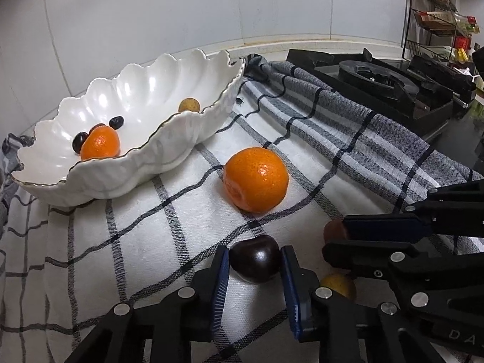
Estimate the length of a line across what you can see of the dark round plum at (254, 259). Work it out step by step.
Physical span ≈ 2.5 cm
Edge pixels: (249, 239), (261, 282)
Span in the image = √((261 − 249)² + (282 − 239)²) = 45 px
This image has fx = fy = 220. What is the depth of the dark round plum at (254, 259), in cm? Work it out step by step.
Depth = focal length × physical span / span in the image = 220 × 2.5 / 45 = 12.2 cm
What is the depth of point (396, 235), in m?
0.109
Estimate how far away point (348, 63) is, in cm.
25.8
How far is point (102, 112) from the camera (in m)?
0.253
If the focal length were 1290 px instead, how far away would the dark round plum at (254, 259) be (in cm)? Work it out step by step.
Depth = focal length × physical span / span in the image = 1290 × 2.5 / 45 = 71.7 cm
